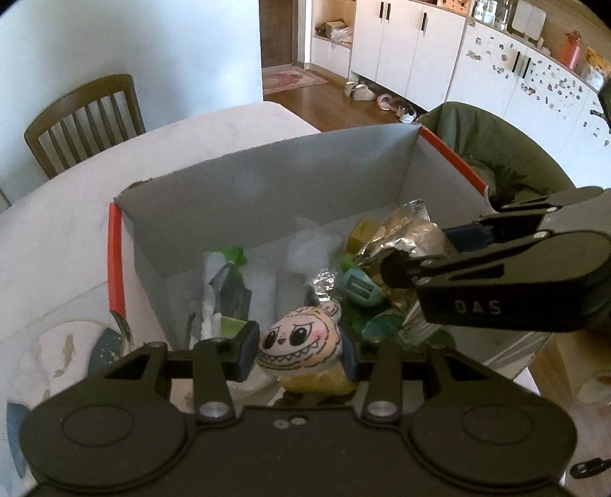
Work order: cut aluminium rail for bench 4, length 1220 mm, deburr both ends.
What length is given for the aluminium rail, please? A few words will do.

1220 mm

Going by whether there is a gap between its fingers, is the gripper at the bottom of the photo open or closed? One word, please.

Open

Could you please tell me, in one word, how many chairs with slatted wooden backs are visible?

One

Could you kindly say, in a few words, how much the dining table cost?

Can't tell from the photo

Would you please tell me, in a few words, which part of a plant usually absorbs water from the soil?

The roots

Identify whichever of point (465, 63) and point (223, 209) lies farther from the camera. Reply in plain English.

Looking at point (465, 63) and point (223, 209), the one further back is point (465, 63).

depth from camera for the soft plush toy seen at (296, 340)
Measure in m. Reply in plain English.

Measured from the camera, the soft plush toy seen at (296, 340) is 0.135 m away.

